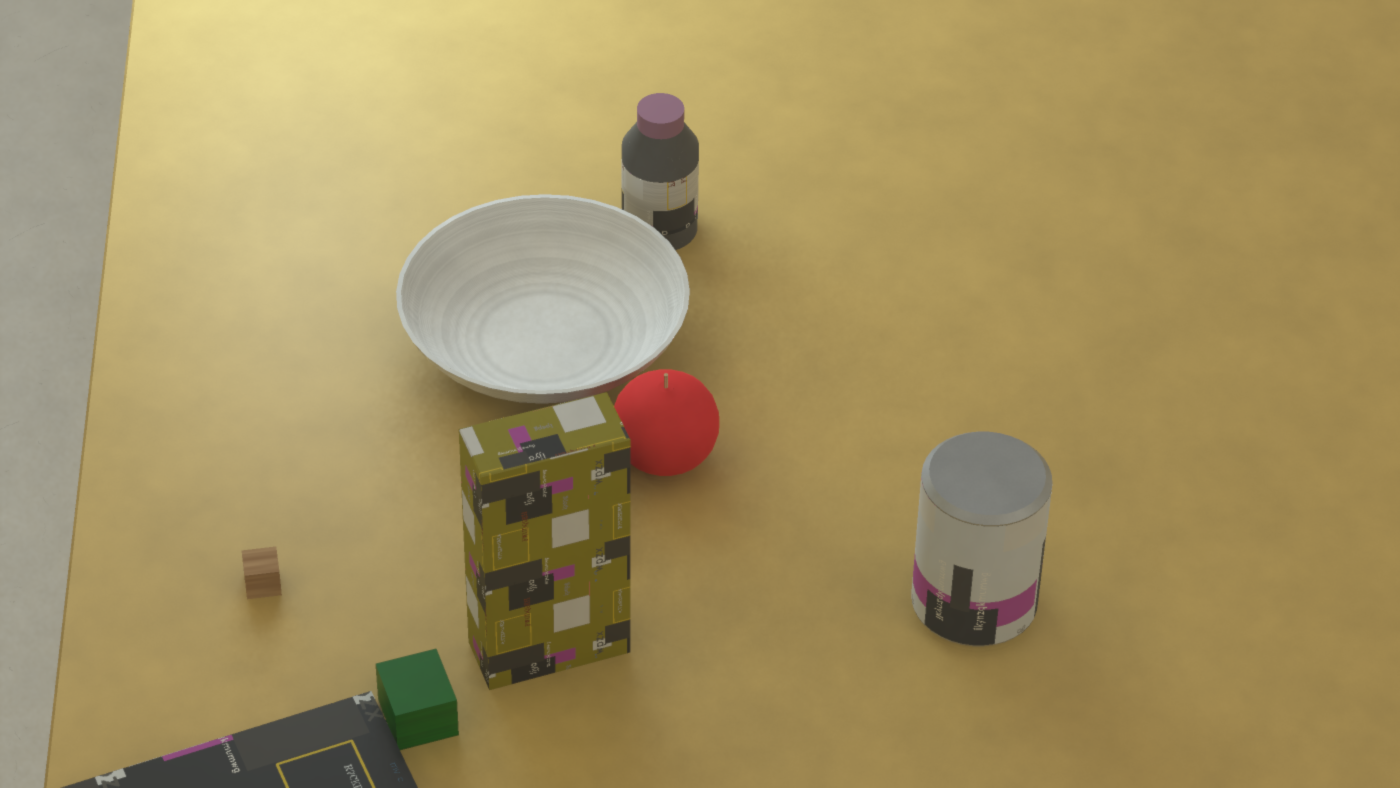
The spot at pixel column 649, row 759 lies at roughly 2.00 m from the camera.
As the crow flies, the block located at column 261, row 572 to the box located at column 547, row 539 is 0.20 m.
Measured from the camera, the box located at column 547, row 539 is 1.97 m away.
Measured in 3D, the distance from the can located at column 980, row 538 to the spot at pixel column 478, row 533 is 0.28 m.
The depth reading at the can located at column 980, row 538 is 2.00 m.
